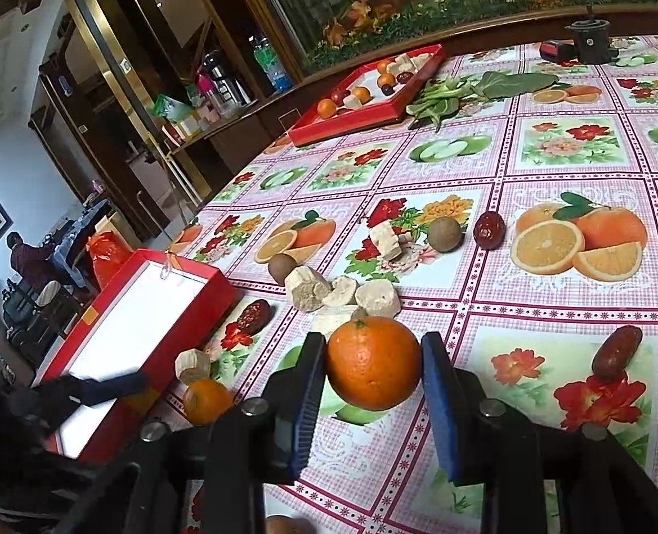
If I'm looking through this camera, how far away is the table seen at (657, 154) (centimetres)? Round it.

17

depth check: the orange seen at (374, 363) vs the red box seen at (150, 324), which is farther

red box

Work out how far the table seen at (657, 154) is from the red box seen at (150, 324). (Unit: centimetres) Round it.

50

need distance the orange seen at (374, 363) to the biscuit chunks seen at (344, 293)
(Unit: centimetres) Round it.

12

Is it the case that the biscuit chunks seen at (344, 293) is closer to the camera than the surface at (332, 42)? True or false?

true

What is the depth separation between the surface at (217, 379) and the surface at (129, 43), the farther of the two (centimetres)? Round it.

137

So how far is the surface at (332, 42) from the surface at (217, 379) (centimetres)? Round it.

150

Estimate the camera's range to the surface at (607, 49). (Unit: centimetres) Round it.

29

